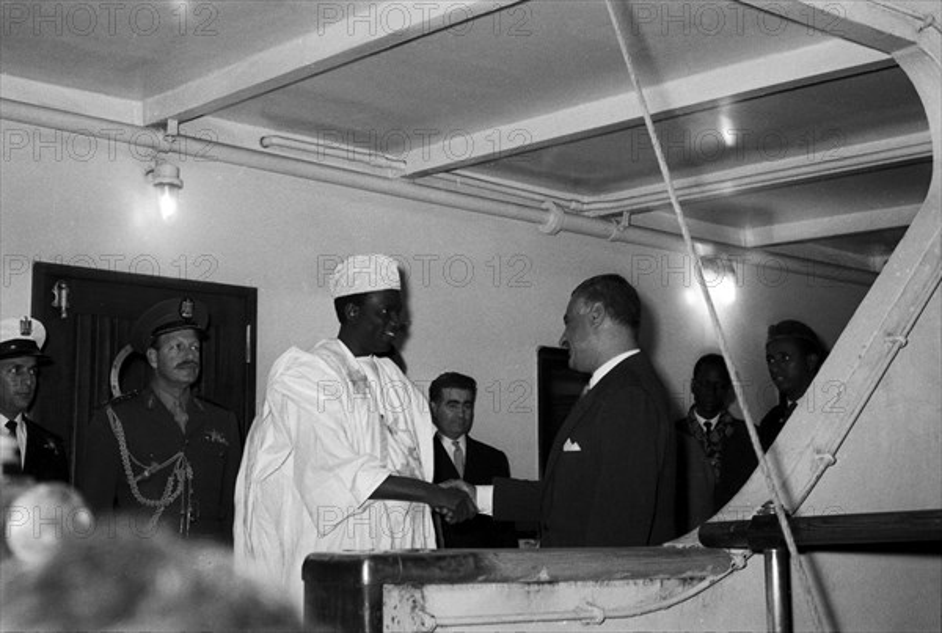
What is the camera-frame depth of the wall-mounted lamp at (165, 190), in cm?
655.9
